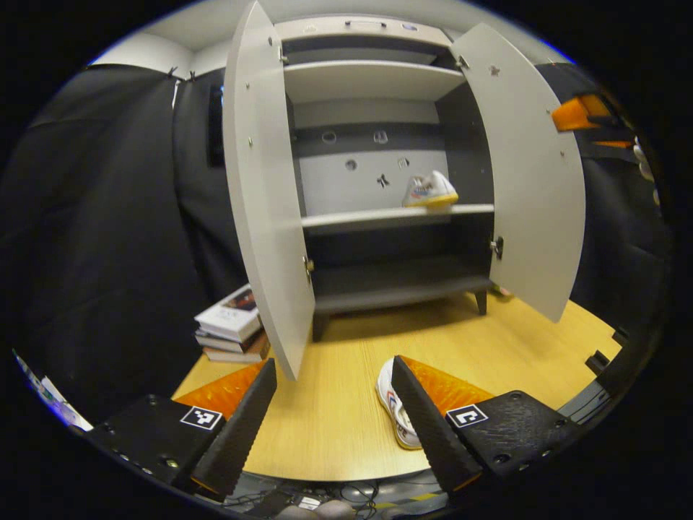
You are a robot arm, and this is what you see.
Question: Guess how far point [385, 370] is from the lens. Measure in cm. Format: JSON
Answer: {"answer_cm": 40.0}

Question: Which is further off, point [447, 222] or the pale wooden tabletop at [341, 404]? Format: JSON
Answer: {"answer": "point [447, 222]"}

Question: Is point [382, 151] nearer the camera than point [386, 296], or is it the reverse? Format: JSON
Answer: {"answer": "point [386, 296]"}

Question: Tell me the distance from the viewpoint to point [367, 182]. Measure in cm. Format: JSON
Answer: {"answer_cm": 64.9}

